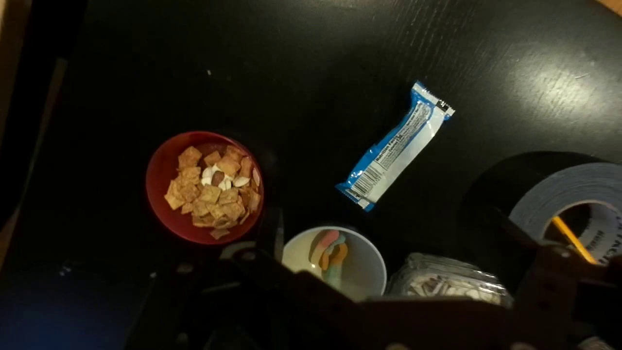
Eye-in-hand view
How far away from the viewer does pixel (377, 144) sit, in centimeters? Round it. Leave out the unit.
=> 37
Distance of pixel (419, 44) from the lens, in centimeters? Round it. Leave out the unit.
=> 35
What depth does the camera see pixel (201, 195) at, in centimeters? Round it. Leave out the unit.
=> 36
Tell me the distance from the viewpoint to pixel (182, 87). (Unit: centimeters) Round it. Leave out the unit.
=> 38
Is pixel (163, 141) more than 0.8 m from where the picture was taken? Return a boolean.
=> False
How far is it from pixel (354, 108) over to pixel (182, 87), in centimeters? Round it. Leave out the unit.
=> 18
